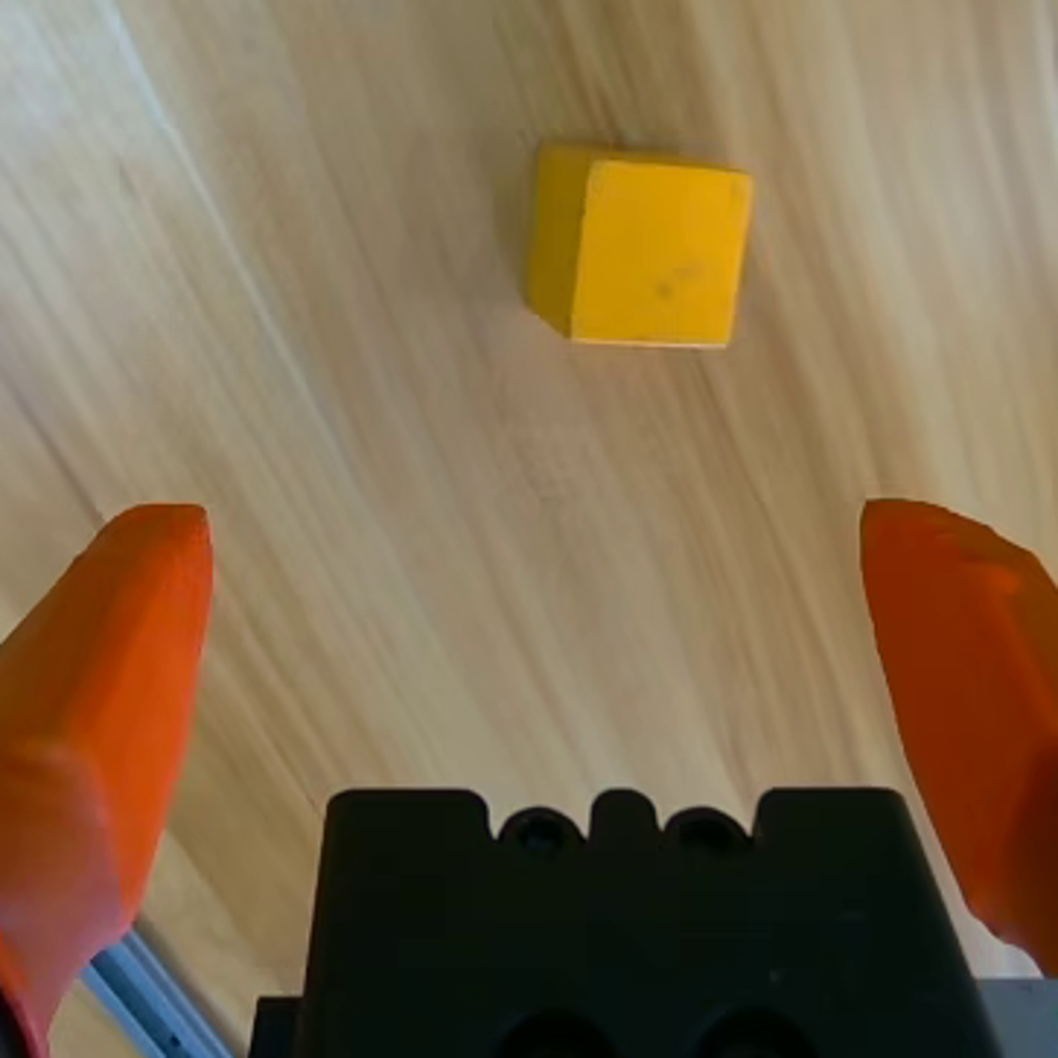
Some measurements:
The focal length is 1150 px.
Determine the physical width of the yellow cube at (639, 243). (in centimeters) A rough figure will do. Number only.
=> 5
The yellow cube at (639, 243) is how far from the camera (centimeters)? A rough figure will do. Number only.
=> 25
